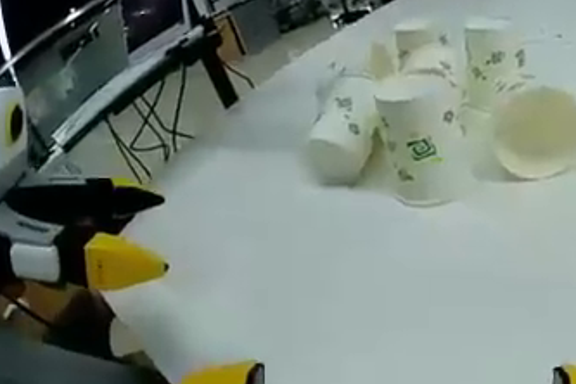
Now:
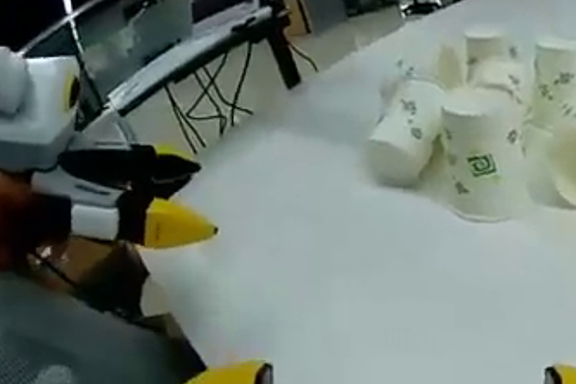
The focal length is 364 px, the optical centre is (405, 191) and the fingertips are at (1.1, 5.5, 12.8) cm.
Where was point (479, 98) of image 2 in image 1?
[411, 84]
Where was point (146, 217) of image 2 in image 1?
[85, 253]
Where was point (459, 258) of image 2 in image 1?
[410, 244]
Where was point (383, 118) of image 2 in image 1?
[320, 117]
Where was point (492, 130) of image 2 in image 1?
[427, 113]
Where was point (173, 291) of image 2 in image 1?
[142, 328]
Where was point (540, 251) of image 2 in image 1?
[491, 226]
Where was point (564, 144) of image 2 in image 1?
[503, 122]
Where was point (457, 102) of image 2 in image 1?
[389, 90]
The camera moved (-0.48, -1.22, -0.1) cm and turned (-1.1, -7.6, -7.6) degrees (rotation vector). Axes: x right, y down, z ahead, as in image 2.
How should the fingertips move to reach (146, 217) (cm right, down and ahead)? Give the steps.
In image 1: (85, 253)
Lens distortion: too large to triangulate
Depth by eye ≈ 17.9 cm
Right of the camera ≈ -15.7 cm
Down from the camera ≈ 1.5 cm
From the fingertips = (right, down, depth) - fingertips = (-15.7, 1.5, 17.9) - (1.1, 5.5, 12.8) = (-16.8, -4.0, 5.1) cm
If I closed now, would that point be between the fingertips? no
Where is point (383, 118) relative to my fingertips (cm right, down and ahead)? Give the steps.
In image 1: (320, 117)
Lens distortion: too large to triangulate
Depth by eye ≈ 30.8 cm
Right of the camera ≈ -2.0 cm
Down from the camera ≈ -6.3 cm
From the fingertips = (right, down, depth) - fingertips = (-2.0, -6.3, 30.8) - (1.1, 5.5, 12.8) = (-3.1, -11.8, 18.0) cm
If I closed now, would that point be between the fingertips? no
